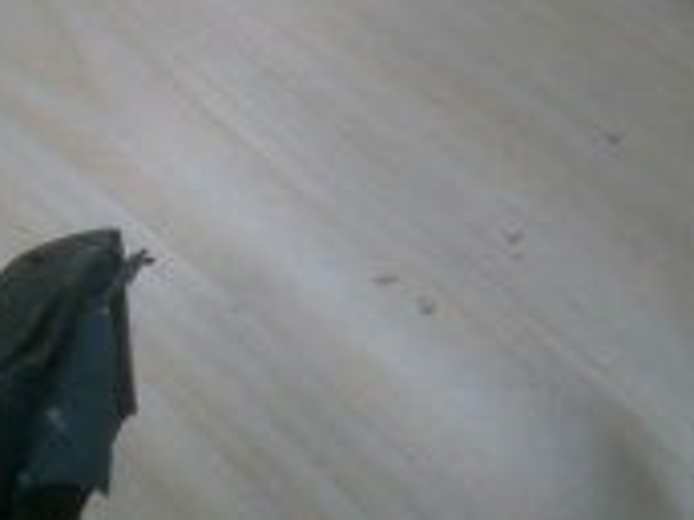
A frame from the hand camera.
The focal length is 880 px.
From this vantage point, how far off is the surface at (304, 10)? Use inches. It's about 6.1 in away.
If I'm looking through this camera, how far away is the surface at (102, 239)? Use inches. Roughly 3.5 in from the viewpoint.
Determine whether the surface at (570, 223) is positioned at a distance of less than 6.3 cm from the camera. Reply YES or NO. NO
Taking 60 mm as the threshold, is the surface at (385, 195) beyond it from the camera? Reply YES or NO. YES
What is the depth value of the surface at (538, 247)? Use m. It's about 0.136 m away.
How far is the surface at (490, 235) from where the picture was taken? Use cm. Its depth is about 13.7 cm.
